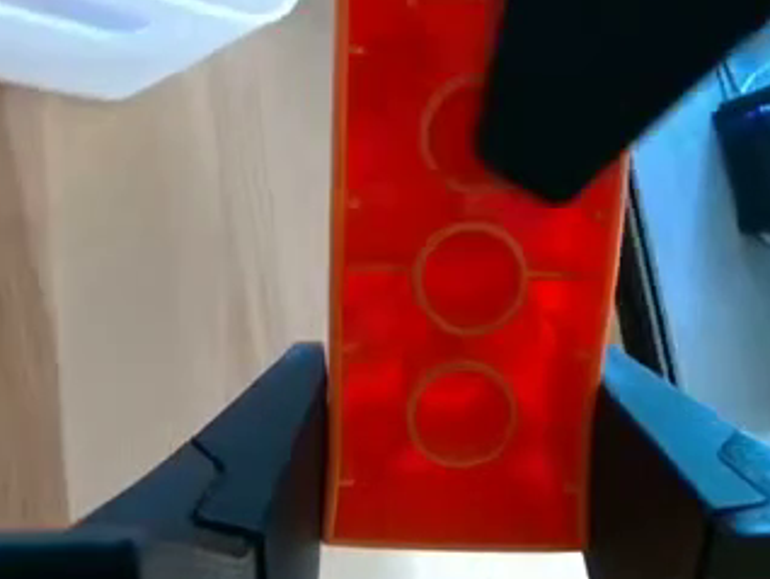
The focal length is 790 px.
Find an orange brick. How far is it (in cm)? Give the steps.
Position in the image: (468, 262)
Opposite edges: (332, 259), (615, 265)
Apparent size = √((615 − 332)² + (265 − 259)²) = 283 px
Physical size ≈ 3.0 cm
Depth = focal length × physical size / apparent size = 790 × 3.0 / 283 = 8.4 cm
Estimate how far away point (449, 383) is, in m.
0.086
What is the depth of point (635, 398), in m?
0.084
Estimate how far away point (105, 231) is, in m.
0.254
